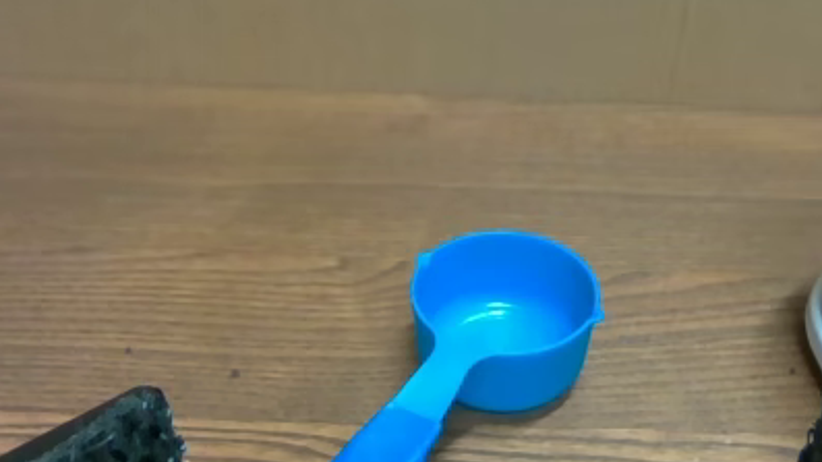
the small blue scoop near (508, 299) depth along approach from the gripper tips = 220 mm
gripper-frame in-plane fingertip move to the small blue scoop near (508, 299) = 1 mm right; 135 mm down
